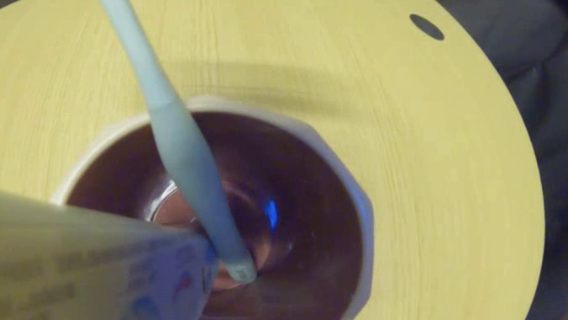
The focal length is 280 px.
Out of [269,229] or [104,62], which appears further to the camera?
[104,62]

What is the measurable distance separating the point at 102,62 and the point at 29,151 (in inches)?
3.86

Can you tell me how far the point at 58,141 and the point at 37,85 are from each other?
74 millimetres

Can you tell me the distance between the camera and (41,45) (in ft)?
0.515

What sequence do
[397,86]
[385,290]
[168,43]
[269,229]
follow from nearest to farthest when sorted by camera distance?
[269,229] → [385,290] → [168,43] → [397,86]

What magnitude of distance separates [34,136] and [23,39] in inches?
6.23

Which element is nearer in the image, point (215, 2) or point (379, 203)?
point (379, 203)

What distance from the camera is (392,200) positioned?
181 millimetres

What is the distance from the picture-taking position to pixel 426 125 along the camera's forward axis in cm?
21.0

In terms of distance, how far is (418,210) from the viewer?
7.27 inches

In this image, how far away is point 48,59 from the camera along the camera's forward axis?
0.154 m

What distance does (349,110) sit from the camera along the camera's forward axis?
19.4cm

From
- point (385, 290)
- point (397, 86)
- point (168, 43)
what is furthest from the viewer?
point (397, 86)

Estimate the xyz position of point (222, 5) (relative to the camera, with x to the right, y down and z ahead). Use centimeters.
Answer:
(-4.5, -16.4, 20.8)

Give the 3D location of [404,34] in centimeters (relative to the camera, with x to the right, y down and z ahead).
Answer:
(14.5, -15.5, 24.7)

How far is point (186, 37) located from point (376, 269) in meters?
0.241

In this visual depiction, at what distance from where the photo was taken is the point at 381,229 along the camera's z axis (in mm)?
173

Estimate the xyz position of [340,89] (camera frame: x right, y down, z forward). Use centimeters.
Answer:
(4.6, -6.0, 19.9)

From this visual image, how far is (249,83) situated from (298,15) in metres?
0.107

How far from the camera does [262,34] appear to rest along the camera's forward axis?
20.2cm

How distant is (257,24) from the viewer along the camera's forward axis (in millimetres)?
206

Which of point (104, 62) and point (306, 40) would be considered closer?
point (104, 62)

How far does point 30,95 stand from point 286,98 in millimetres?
208
